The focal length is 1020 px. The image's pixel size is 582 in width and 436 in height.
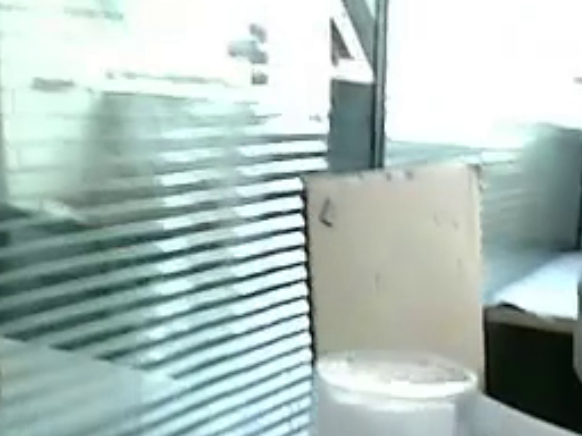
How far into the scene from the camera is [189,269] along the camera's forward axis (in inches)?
41.31

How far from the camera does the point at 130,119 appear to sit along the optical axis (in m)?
0.982

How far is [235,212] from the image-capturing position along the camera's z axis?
1102 millimetres

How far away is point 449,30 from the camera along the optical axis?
147.0 cm

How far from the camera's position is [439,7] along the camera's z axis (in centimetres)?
144.0

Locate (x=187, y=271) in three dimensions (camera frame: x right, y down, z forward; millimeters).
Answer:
(-103, 54, 1046)

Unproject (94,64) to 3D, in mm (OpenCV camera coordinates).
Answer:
(-170, -132, 951)

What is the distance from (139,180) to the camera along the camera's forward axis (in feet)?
3.254

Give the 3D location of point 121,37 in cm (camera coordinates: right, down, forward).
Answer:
(-15.0, -16.0, 97.5)

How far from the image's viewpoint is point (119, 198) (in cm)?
97.4

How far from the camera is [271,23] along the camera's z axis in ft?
3.767

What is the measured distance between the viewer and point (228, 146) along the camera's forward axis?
1.089 meters

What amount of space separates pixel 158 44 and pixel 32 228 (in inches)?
8.80
